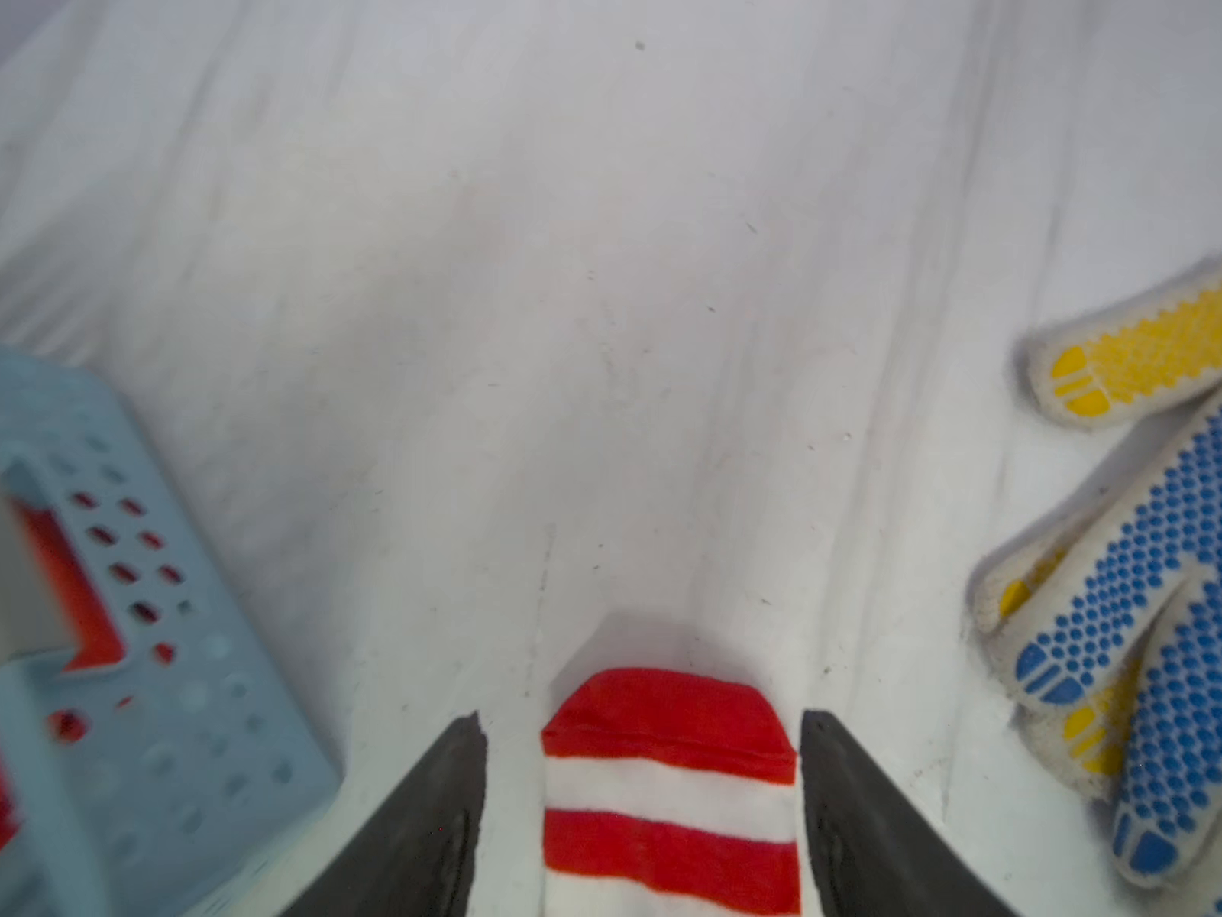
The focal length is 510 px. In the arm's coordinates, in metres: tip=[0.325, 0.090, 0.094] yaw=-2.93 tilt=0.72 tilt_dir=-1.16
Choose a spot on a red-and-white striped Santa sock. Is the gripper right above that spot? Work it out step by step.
Red-and-white striped Santa sock: pixel (670, 753)
Going straight down, the gripper lands at: (677, 676)
Error right in the image ≈ -0.002 m
Error up in the image ≈ -0.019 m
Image right, in the arm's axes = (cos(yaw), sin(yaw)) = (cos(-2.93), sin(-2.93)) = (-0.978, -0.210)
Image up, in the arm's axes = (-sin(yaw), cos(yaw)) = (0.210, -0.978)
Move = error right × image right + error up × image up = -0.002 × (-0.978, -0.210) + (-0.019) × (0.210, -0.978) = (-0.002, 0.019) m
Target = tip + move = (0.325, 0.090) + (-0.002, 0.019) = (0.323, 0.109) m
Distance to move = √((-0.002)² + 0.019²) = 0.019 m
Lined up (within 0.02 m)? 0.019 < 0.02, so yes
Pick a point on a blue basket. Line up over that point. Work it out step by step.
Blue basket: pixel (196, 769)
Going straight down, the gripper lands at: (677, 676)
Error right in the image ≈ -0.120 m
Error up in the image ≈ -0.018 m
Image right, in the arm's axes = (cos(yaw), sin(yaw)) = (cos(-2.93), sin(-2.93)) = (-0.978, -0.210)
Image up, in the arm's axes = (-sin(yaw), cos(yaw)) = (0.210, -0.978)
Move = error right × image right + error up × image up = -0.120 × (-0.978, -0.210) + (-0.018) × (0.210, -0.978) = (0.114, 0.043) m
Target = tip + move = (0.325, 0.090) + (0.114, 0.043) = (0.439, 0.133) m
Distance to move = √(0.114² + 0.043²) = 0.122 m
Lined up to begin with (within 0.02 m)? 0.122 ≥ 0.02, so no
